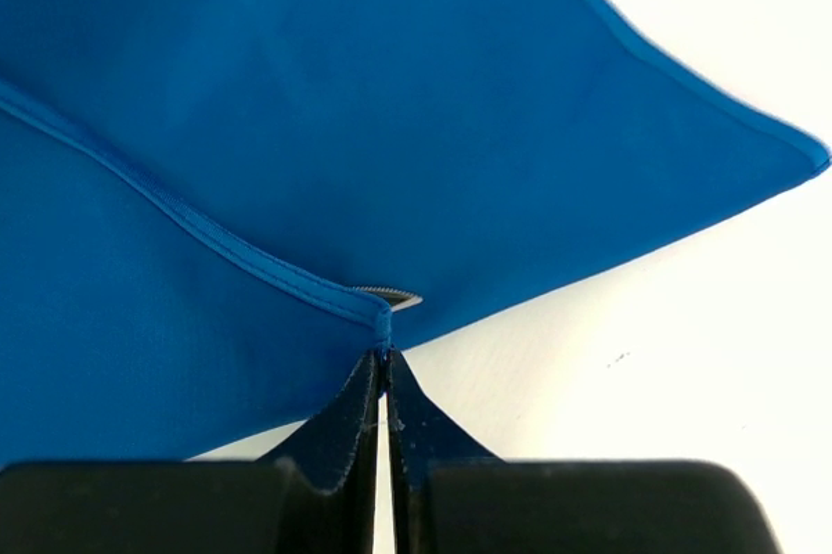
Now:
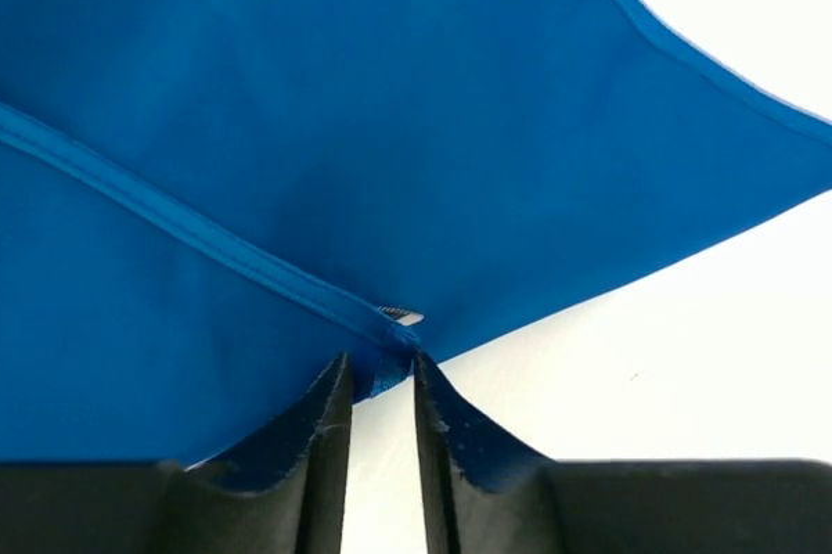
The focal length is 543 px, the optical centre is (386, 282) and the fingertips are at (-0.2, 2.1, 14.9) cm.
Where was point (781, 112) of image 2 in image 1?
[748, 116]
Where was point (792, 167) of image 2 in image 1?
[763, 166]
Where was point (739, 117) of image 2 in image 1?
[713, 119]
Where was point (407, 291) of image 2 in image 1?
[404, 275]
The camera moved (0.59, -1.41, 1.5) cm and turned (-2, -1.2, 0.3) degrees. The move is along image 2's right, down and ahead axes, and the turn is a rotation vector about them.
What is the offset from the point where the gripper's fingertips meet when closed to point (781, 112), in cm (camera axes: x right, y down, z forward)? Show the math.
In image 1: (748, 116)
Lens distortion: small
Corrected for the turn = (748, 116) rotated by (2, 1.2, -0.3) degrees = (768, 90)
Disparity in y = 90 − 112 = -22 px
Pixels from centre = 90 − 282 = -192 px
Depth = (focal length × move down − pixels from centre × move ahead) / disparity = (543 × (-1.41) − (-192) × 1.5) / (-22) = (-765.63 − (-288)) / (-22) = -477.63 / (-22) = 21.7 cm
Right of the camera ≈ 16.0 cm
Down from the camera ≈ -6.9 cm
From the fingertips = (right, down, depth) − fingertips = (16.0, -6.9, 21.7) − (-0.2, 2.1, 14.9) = (16.2, -9.0, 6.8) cm
Would the fingertips close on that exact spot? no
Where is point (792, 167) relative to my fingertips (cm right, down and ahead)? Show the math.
In image 1: (763, 166)
Lens distortion: small
Corrected for the turn = (763, 166) rotated by (2, 1.2, -0.3) degrees = (783, 142)
Disparity in y = 142 − 167 = -25 px
Pixels from centre = 142 − 282 = -140 px
Depth = (focal length × move down − pixels from centre × move ahead) / disparity = (543 × (-1.41) − (-140) × 1.5) / (-25) = (-765.63 − (-210)) / (-25) = -555.63 / (-25) = 22.2 cm
Right of the camera ≈ 16.9 cm
Down from the camera ≈ -4.8 cm
From the fingertips = (right, down, depth) − fingertips = (16.9, -4.8, 22.2) − (-0.2, 2.1, 14.9) = (17.1, -6.9, 7.3) cm
Would the fingertips close on that exact spot? no
